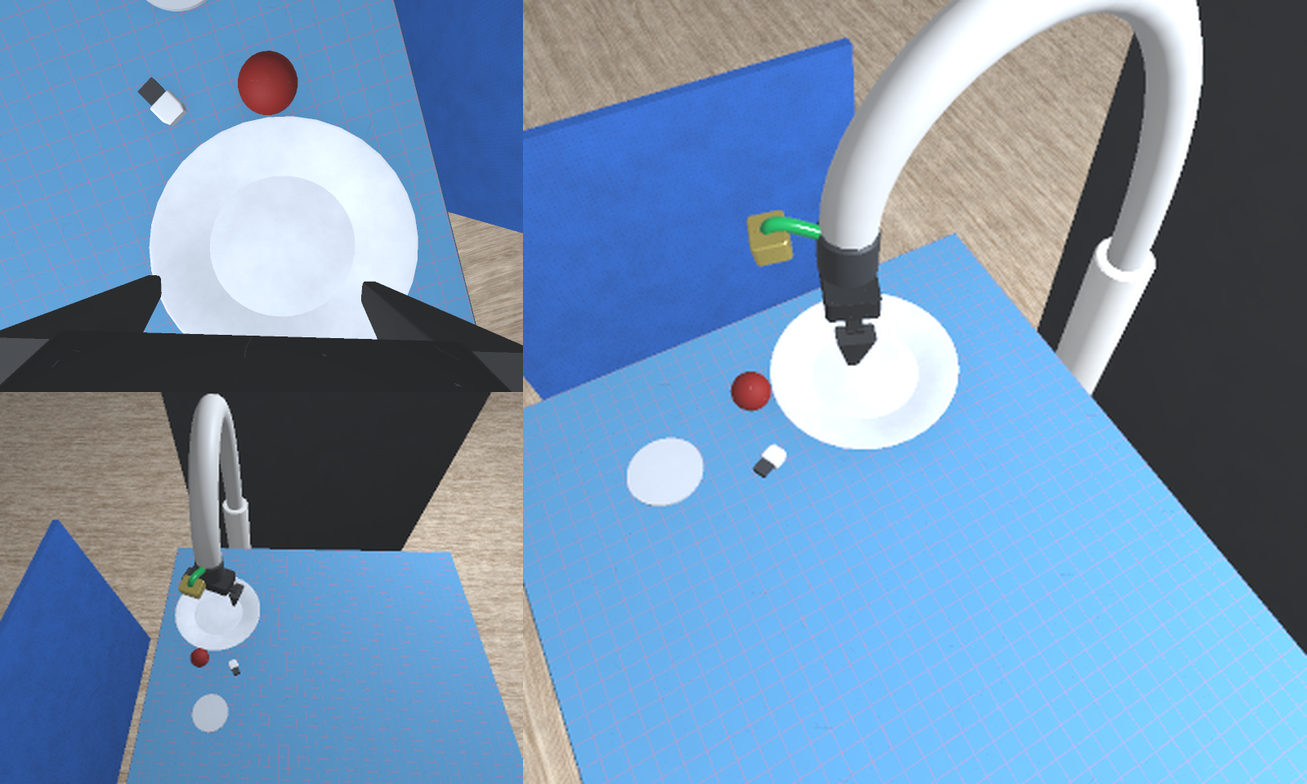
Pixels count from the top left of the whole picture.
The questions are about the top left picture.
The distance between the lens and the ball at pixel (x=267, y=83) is 0.213 m.
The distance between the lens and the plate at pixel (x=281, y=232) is 0.274 m.
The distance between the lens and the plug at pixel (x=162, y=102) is 0.247 m.
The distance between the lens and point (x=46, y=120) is 0.264 m.
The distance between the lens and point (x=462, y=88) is 0.679 m.
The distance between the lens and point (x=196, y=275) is 0.273 m.
